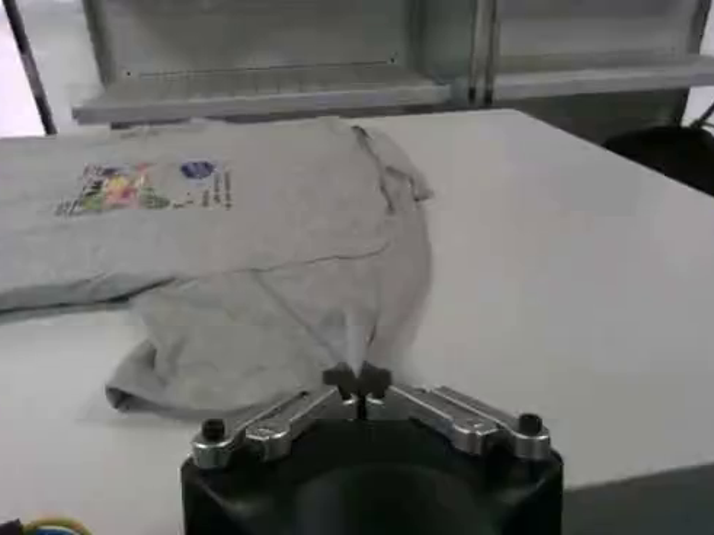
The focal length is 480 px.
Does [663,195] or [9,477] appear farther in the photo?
[663,195]

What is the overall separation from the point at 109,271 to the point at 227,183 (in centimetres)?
16.8

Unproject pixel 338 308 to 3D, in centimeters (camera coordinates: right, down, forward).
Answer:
(-1.1, 2.4, 27.8)

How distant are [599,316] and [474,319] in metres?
0.07

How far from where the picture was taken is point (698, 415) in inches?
8.35

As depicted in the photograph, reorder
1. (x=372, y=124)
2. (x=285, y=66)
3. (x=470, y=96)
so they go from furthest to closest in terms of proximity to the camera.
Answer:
1. (x=285, y=66)
2. (x=470, y=96)
3. (x=372, y=124)

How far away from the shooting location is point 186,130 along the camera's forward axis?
615mm

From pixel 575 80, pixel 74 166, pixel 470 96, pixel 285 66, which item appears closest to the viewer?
pixel 74 166

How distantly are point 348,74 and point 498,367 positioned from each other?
1.25 meters

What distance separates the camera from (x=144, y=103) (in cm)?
110.8

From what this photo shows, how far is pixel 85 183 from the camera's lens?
45.5 centimetres

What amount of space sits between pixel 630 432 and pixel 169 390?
204 millimetres

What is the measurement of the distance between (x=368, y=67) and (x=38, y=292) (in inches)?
51.38

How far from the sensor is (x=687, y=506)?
7.72 inches

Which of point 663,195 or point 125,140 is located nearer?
point 663,195

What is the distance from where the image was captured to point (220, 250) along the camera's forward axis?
1.118ft

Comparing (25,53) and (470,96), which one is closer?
(25,53)

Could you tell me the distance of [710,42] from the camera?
166.8 centimetres

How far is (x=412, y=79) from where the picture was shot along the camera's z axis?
50.79 inches

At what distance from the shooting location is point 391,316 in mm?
274

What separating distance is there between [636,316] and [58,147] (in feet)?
2.00

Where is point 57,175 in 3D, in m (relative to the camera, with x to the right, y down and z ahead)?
(-0.305, -0.094, 0.480)

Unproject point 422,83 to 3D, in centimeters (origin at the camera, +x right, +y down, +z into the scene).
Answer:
(16.5, -46.7, 123.6)
